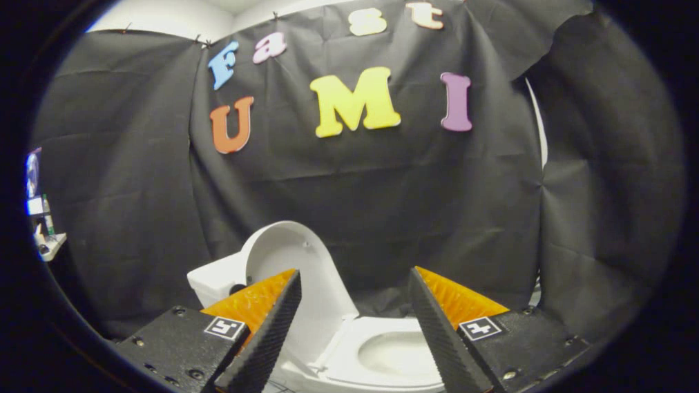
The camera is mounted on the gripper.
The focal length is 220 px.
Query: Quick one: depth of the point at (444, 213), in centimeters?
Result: I'd say 94.7 centimeters.
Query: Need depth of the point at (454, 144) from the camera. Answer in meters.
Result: I'd say 0.851 meters.
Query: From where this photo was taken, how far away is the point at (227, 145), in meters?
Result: 1.040 meters, roughly.
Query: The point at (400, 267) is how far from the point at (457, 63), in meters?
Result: I get 1.154 meters.
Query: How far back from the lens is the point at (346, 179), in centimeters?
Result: 99.8 centimeters, roughly.
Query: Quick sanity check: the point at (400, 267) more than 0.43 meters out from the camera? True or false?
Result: True
